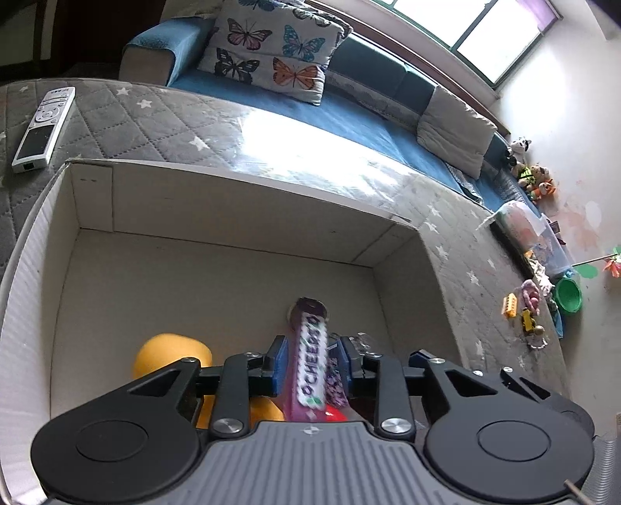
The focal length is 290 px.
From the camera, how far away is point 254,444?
0.054 meters

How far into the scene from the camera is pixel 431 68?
163.4 cm

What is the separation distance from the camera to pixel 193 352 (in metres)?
0.134

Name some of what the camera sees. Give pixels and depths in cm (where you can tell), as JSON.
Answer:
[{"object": "cardboard box", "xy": [241, 194], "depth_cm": 18.0}, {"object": "white remote", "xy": [43, 128]}, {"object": "green bowl", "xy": [569, 295]}, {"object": "yellow toy", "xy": [171, 354]}, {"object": "butterfly pillow", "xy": [272, 51], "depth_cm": 103.3}]

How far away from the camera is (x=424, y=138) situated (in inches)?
64.18

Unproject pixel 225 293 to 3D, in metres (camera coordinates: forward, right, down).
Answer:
(0.204, -0.063, 0.014)

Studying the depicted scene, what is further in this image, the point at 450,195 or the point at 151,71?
the point at 151,71

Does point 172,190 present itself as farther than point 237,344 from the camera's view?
No

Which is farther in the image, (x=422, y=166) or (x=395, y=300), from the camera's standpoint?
(x=422, y=166)

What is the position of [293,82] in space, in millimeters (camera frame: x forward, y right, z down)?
(1133, -88, -892)

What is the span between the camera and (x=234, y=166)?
0.282 metres

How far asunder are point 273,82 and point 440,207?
3.541 feet

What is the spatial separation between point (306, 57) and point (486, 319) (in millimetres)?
1353

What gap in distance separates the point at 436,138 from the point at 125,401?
2.024 meters

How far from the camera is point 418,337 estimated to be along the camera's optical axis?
0.746ft

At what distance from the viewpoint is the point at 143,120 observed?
259 mm

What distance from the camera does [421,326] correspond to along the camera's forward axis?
227 mm

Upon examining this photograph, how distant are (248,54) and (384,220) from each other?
128.2cm
